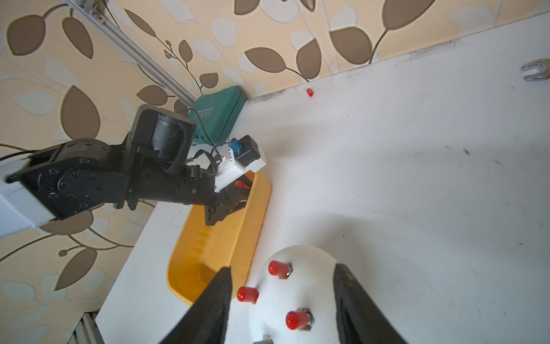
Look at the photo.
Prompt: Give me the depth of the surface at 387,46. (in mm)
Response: 396 mm.

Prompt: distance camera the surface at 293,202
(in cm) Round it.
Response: 36 cm.

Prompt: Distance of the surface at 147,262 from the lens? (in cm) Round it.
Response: 54 cm.

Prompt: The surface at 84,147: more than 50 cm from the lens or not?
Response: No.

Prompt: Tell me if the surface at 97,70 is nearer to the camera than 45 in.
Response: Yes.

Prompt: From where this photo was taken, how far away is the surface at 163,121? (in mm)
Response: 235 mm.

